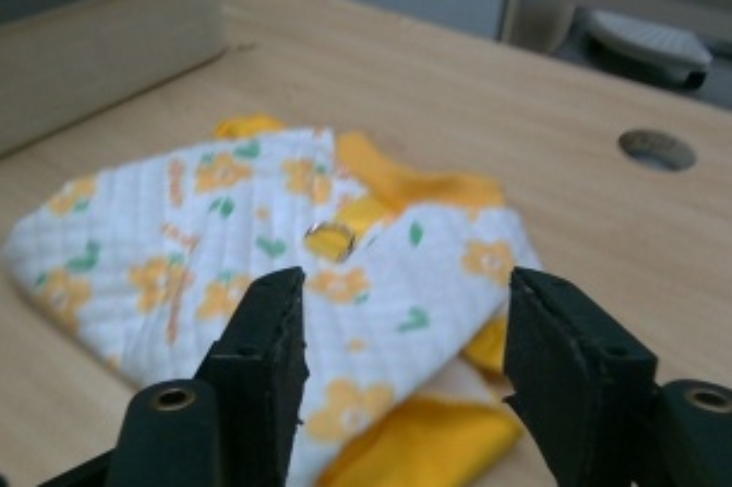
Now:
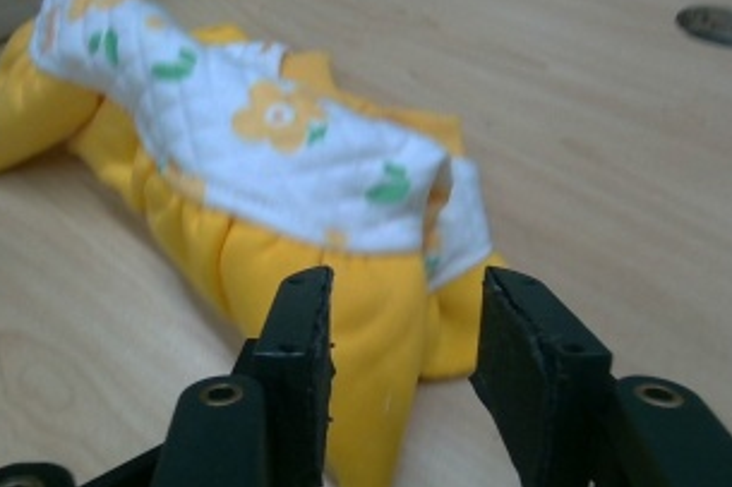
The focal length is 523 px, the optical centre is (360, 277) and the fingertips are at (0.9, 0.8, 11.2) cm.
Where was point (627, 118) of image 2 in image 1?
[578, 241]
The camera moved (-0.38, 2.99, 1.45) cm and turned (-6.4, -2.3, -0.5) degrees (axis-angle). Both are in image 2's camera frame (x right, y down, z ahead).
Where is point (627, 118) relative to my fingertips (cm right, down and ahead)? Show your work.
Same point in image 1: (578, 241)
Lens distortion: small
Corrected for the turn = (578, 241) rotated by (6.4, 2.3, 0.5) degrees = (607, 182)
Shift in y = 182 - 118 = 64 px
Pixels from centre = 182 - 277 = -95 px
Depth = (focal length * move down - pixels from centre * move ahead) / shift = (523 * 2.99 - (-95) * 1.45) / 64 = (1563.77 - (-137.75)) / 64 = 1701.52 / 64 = 26.6 cm
Right of the camera: about 13.7 cm
Down from the camera: about -8.2 cm
From the fingertips = (right, down, depth) - fingertips = (13.7, -8.2, 26.6) - (0.9, 0.8, 11.2) = (12.8, -9.0, 15.4) cm
Between the fingers? no
